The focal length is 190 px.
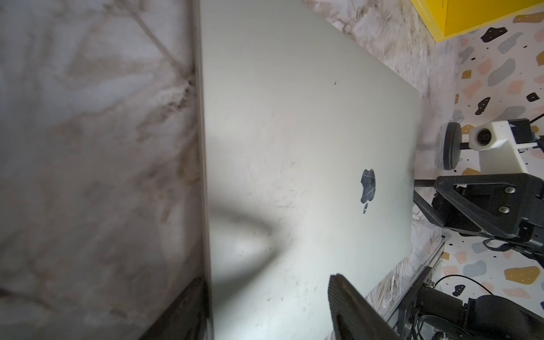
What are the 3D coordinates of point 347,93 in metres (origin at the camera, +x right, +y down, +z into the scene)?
(0.059, -0.057, 0.143)

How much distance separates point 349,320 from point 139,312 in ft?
0.267

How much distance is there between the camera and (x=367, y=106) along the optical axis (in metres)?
0.164

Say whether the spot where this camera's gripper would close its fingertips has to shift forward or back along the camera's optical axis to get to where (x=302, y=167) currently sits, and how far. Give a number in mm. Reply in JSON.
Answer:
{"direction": "forward", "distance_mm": 21}

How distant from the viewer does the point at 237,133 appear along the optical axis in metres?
0.087

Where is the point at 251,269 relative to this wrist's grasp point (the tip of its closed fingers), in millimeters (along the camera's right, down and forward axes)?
(-9, -5, 3)

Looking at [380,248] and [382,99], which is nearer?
[382,99]

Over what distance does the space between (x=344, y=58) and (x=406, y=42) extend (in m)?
0.175

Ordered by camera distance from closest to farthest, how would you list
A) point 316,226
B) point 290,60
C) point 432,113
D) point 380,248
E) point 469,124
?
point 290,60
point 316,226
point 380,248
point 432,113
point 469,124

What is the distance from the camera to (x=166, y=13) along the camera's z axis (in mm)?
72

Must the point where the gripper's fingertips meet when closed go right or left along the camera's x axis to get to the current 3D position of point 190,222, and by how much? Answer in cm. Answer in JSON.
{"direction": "left", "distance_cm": 3.5}

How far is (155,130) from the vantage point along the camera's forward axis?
0.241ft

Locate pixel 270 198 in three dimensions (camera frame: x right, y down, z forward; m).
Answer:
(0.001, 0.011, 0.102)

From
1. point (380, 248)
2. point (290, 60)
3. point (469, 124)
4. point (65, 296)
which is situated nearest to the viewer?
point (65, 296)

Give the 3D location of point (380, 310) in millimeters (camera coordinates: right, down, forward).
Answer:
(155, 174, 265)

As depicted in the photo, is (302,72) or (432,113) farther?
(432,113)

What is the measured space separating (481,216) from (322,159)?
20.8 cm

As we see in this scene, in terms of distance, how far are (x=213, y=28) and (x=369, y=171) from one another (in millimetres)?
159

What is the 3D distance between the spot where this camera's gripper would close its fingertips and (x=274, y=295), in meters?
0.020

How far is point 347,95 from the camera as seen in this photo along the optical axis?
0.469 ft

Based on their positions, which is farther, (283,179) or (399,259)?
(399,259)

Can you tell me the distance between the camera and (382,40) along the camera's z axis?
0.193m

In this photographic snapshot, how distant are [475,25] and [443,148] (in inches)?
9.46

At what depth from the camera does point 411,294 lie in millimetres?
340

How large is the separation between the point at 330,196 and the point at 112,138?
124 millimetres

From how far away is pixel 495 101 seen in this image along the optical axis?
19.93 inches

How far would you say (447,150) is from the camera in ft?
1.483
